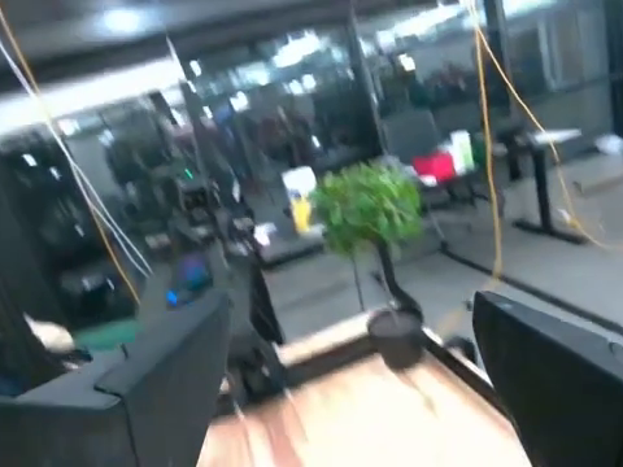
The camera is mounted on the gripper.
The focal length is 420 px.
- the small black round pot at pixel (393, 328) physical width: 4.0 inches
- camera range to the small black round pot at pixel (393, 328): 34.0 inches
